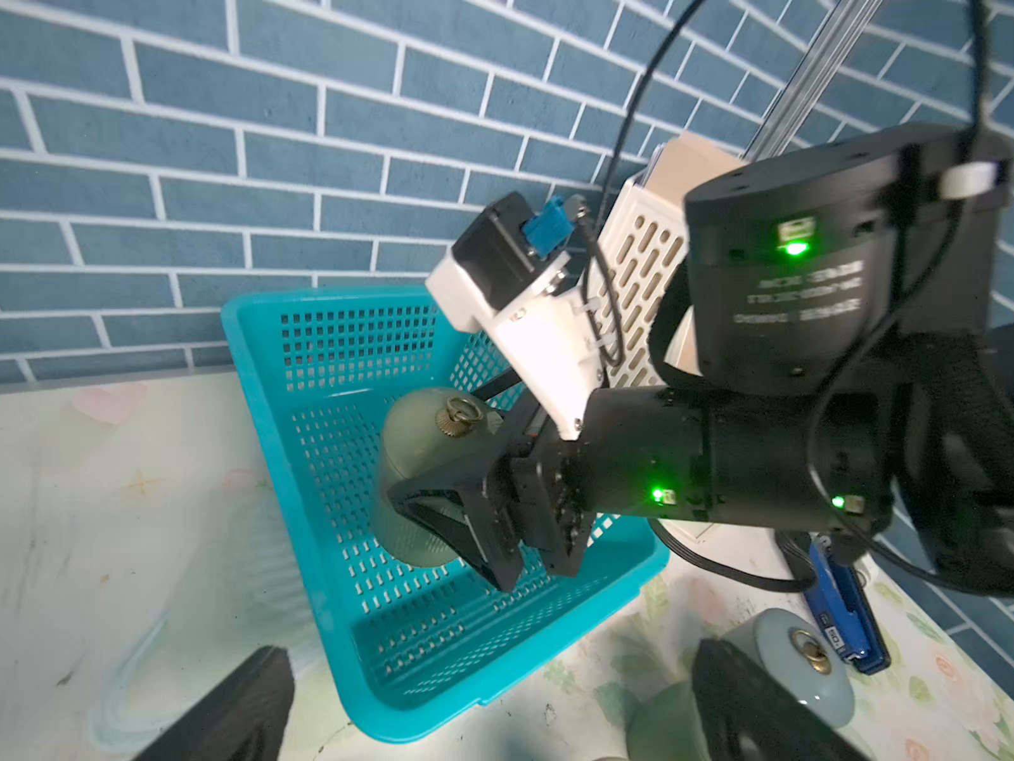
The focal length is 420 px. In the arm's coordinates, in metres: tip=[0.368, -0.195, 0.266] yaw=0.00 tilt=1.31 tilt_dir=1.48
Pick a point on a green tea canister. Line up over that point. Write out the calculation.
Green tea canister: pixel (417, 455)
Going straight down, the gripper lands: below the picture
Error right in the picture ~ -0.015 m
Error up in the picture ~ 0.117 m
Picture right, in the arm's axes = (cos(yaw), sin(yaw)) = (cos(0.00), sin(0.00)) = (1.000, 0.000)
Picture up, in the arm's axes = (-sin(yaw), cos(yaw)) = (0.000, 1.000)
Move = error right * picture right + error up * picture up = -0.015 * (1.000, 0.000) + 0.117 * (0.000, 1.000) = (-0.015, 0.117) m
New position = tip + move = (0.368, -0.195) + (-0.015, 0.117) = (0.353, -0.078) m
Length of the move = sqrt((-0.015)**2 + 0.117**2) = 0.118 m
Lined up before the move (within 0.02 m)? 0.118 >= 0.02, so no
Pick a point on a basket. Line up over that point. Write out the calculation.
Basket: pixel (326, 474)
Going straight down, the gripper lands: below the picture
Error right in the picture ~ -0.082 m
Error up in the picture ~ 0.221 m
Picture right, in the arm's axes = (cos(yaw), sin(yaw)) = (cos(0.00), sin(0.00)) = (1.000, 0.000)
Picture up, in the arm's axes = (-sin(yaw), cos(yaw)) = (0.000, 1.000)
Move = error right * picture right + error up * picture up = -0.082 * (1.000, 0.000) + 0.221 * (0.000, 1.000) = (-0.082, 0.221) m
New position = tip + move = (0.368, -0.195) + (-0.082, 0.221) = (0.286, 0.026) m
Length of the move = sqrt((-0.082)**2 + 0.221**2) = 0.236 m
Lined up before the move (within 0.02 m)? 0.236 >= 0.02, so no
